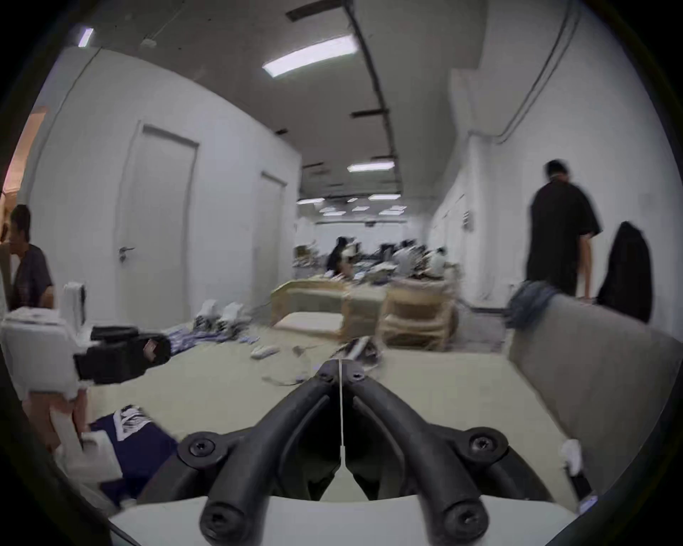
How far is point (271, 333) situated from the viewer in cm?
113.0

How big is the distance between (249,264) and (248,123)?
7.286 feet

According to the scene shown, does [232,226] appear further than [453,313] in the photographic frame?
Yes

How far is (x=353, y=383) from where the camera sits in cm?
8.1

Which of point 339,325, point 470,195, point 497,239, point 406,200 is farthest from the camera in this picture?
point 406,200

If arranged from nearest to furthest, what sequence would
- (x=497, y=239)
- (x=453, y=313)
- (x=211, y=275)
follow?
(x=453, y=313) < (x=211, y=275) < (x=497, y=239)

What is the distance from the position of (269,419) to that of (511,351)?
44.28 inches

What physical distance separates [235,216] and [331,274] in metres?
1.690

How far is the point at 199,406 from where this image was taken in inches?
17.37

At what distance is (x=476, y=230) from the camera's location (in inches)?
122.01

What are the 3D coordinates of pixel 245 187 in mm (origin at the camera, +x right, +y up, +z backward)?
(-1400, 1257, -2567)

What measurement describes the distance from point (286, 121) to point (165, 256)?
17.628 feet

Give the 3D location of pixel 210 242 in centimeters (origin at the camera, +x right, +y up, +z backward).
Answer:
(-160.9, 38.4, -214.4)

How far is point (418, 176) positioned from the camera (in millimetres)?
6587

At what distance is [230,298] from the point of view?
8.307ft

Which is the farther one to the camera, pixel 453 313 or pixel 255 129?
pixel 255 129

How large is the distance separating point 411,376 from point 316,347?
48.8 cm

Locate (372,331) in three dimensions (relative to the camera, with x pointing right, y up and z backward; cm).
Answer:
(31.7, -59.7, -201.1)

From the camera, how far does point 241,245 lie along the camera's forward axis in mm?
2670

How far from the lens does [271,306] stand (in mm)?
1353

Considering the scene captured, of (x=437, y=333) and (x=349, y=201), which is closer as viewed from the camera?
(x=437, y=333)

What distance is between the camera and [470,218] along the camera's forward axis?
128.26 inches

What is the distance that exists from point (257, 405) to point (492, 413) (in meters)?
0.757
